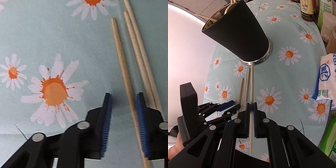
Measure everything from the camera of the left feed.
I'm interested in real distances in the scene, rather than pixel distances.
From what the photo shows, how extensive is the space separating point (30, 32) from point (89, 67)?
0.251ft

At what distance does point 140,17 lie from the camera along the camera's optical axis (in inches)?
5.19

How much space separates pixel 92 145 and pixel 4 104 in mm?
118

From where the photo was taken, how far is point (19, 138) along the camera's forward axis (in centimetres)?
14.4

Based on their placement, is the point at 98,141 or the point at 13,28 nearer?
the point at 98,141

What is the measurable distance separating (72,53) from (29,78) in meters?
0.052

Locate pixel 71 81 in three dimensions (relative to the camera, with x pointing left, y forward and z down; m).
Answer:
(0.012, 0.139, -0.002)

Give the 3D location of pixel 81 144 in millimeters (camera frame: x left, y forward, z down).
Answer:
(3, 76, 32)

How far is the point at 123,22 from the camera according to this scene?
5.30 inches

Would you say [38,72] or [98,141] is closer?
[98,141]

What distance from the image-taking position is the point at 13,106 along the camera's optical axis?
0.483 feet

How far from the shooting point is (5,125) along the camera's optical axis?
0.486ft

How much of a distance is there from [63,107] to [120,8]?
112 millimetres

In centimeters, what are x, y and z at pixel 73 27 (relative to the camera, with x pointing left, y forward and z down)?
(1.2, 14.2, -5.5)

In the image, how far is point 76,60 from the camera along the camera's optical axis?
0.457 ft

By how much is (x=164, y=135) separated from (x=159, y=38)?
9.9cm

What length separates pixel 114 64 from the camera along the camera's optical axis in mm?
133

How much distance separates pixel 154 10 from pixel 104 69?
0.082 metres

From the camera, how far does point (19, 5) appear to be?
0.156m

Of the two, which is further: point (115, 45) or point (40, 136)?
point (115, 45)

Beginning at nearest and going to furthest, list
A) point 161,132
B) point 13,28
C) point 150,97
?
1. point 161,132
2. point 150,97
3. point 13,28

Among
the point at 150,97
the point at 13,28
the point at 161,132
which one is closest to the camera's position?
the point at 161,132

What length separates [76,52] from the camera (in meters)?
0.140
